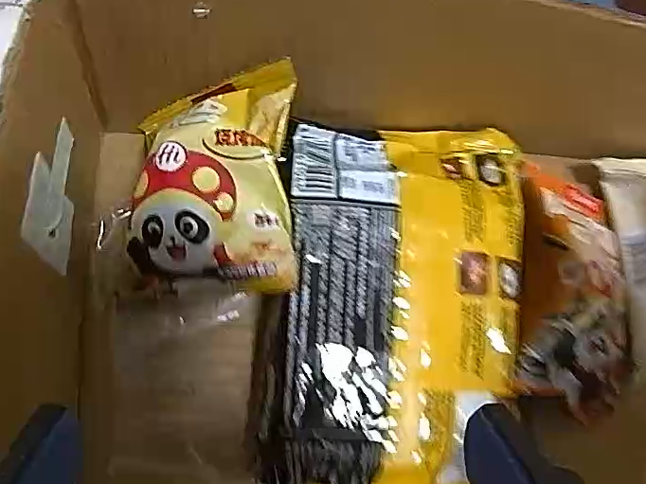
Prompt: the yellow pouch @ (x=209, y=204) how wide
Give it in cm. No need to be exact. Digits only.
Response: 5

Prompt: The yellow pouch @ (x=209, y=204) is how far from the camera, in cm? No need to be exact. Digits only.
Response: 20

